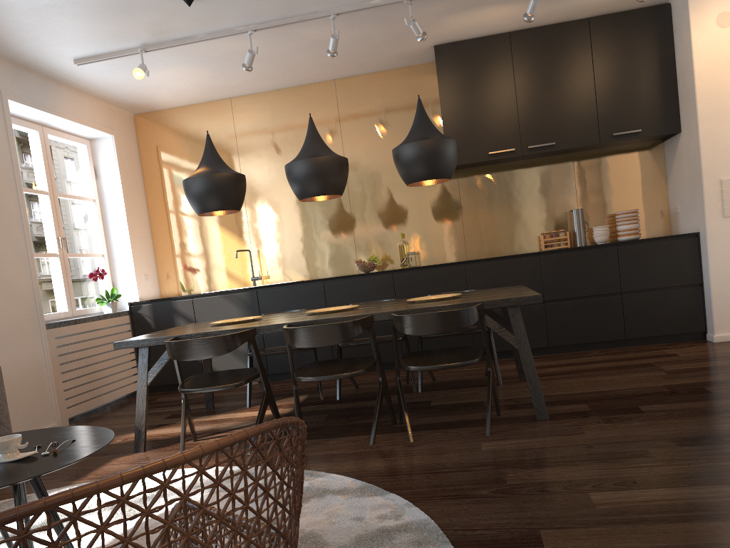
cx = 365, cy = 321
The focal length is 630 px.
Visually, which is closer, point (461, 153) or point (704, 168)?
point (704, 168)

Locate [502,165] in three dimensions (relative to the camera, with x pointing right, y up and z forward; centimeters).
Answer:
(131, 147, 598)

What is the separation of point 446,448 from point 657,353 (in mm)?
2588

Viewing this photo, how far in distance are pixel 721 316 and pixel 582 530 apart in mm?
3728

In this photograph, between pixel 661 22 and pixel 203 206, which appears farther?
pixel 661 22

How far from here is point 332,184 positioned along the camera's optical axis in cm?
392

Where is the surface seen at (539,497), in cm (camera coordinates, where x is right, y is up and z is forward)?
(65, -66, 236)

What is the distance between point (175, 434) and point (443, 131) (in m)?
3.75

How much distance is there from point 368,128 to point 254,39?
1572 millimetres

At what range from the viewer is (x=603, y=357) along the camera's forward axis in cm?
498

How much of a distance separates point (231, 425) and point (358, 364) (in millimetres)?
1182

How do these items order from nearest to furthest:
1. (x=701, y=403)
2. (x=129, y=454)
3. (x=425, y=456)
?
(x=425, y=456)
(x=701, y=403)
(x=129, y=454)

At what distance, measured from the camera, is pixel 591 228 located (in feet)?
19.4

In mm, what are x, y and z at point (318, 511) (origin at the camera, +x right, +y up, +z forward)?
(-183, -744, 2474)

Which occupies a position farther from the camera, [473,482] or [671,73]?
[671,73]

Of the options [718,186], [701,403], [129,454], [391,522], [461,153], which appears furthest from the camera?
[461,153]

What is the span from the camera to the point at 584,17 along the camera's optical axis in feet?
17.4

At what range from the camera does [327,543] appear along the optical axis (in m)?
2.18

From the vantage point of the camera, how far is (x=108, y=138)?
6.06 m

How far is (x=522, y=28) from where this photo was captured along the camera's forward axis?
5375mm

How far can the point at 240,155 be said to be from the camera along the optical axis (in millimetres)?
6365

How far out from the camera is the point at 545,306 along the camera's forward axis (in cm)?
537

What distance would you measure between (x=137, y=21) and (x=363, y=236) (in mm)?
2763
